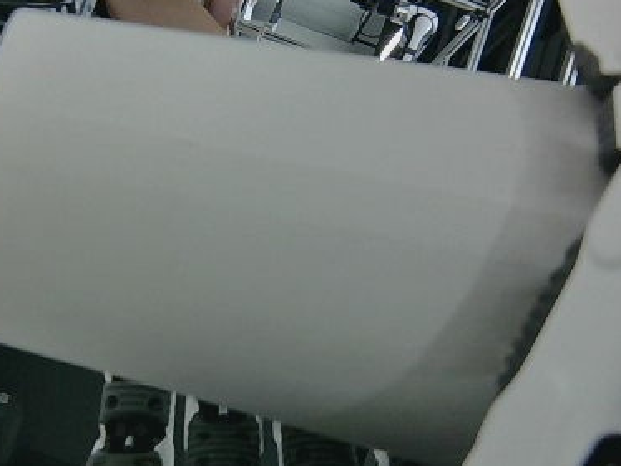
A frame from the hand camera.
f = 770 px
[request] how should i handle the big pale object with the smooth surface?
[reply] hold it gently but firmly so it doesn't slip or get scuffed.
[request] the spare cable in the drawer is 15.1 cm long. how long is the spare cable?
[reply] 15.1 cm
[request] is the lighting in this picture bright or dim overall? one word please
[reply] dim
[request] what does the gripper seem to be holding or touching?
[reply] it seems to be holding or touching a large, smooth, whitish object that fills most of the view.
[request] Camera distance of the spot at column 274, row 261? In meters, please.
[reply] 0.110
